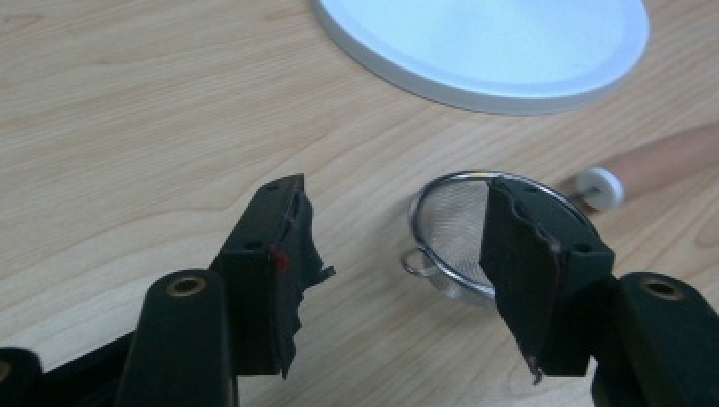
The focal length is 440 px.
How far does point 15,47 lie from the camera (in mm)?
218

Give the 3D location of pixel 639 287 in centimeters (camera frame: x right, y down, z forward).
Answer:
(4.4, 1.3, 6.8)

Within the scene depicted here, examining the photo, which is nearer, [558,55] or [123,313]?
[123,313]

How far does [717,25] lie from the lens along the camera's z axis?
0.954ft

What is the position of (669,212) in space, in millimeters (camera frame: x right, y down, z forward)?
(143, 4, 202)

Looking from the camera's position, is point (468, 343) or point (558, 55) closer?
point (468, 343)

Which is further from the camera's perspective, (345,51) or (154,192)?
(345,51)

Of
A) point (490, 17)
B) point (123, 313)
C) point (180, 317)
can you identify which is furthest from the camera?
point (490, 17)

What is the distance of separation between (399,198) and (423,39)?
10.0cm

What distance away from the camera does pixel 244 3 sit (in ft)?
0.83

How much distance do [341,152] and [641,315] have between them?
0.15 meters

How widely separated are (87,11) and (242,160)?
139 millimetres

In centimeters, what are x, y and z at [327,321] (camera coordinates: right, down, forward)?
(-1.2, 4.3, 16.0)

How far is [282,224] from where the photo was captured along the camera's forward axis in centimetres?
8.3

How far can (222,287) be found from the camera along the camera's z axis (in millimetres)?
70

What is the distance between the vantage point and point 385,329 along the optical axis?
160 millimetres

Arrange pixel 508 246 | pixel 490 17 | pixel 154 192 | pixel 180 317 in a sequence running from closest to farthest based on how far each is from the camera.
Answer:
pixel 180 317
pixel 508 246
pixel 154 192
pixel 490 17

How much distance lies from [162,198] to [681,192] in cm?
23.8

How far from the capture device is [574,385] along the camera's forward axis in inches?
6.14

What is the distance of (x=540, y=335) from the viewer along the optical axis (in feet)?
0.26

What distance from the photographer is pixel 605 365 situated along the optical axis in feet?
0.23

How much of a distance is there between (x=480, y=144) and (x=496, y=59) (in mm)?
55

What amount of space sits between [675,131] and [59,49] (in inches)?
12.77
